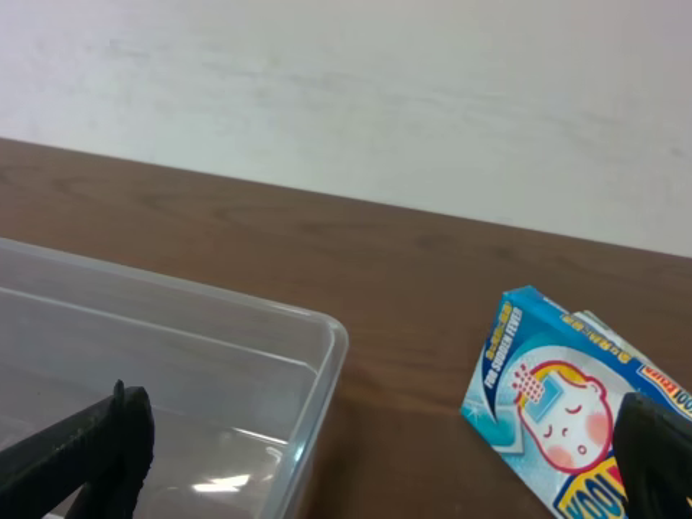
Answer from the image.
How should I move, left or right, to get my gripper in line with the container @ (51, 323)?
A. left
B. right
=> A.
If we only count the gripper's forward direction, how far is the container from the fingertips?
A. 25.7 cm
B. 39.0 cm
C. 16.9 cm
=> C.
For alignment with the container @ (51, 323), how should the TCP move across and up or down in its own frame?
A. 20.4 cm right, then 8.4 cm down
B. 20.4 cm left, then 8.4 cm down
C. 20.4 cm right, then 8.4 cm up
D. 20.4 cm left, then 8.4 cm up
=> B.
